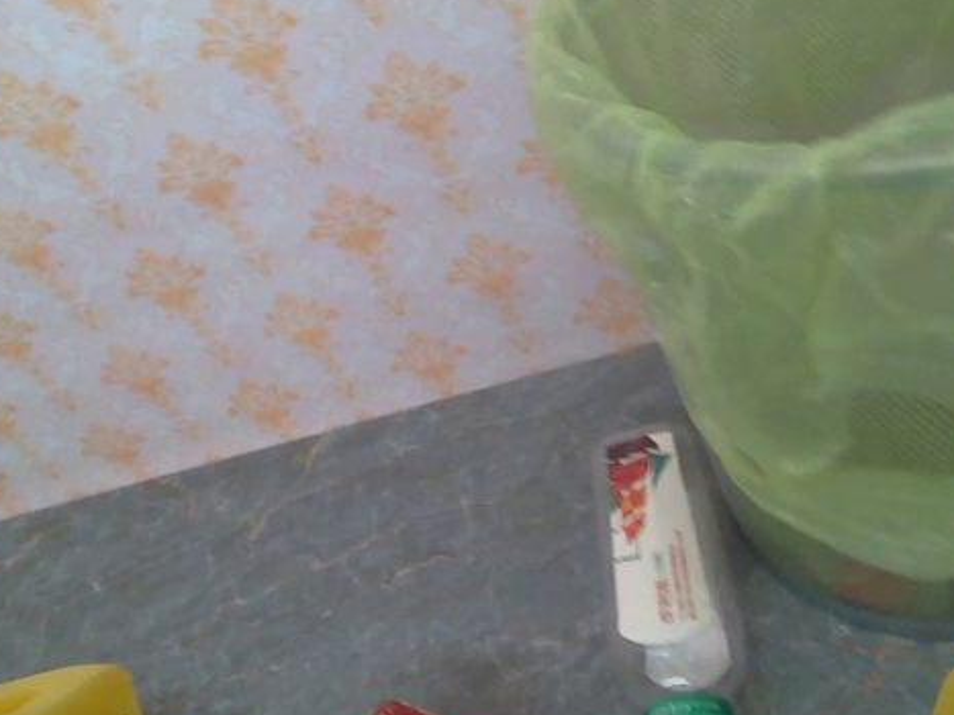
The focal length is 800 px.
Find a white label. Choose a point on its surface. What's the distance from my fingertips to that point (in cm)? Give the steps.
Where the fingertips would meet: at (536, 704), depth ≈ 9.3 cm
White label: at (662, 599), depth ≈ 36.9 cm
Forward = object depth − fingertip depth = 36.9 − 9.3 = 27.6 cm
Right of the fingertips ≈ 6.0 cm
Down from the fingertips ≈ 5.5 cm
Straight-line distance = √(forward² + right² + down²) = √(27.6² + 6.0² + 5.5²) = 28.8 cm
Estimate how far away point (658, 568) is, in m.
0.379
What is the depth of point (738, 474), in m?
0.309
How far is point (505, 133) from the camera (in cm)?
47.3
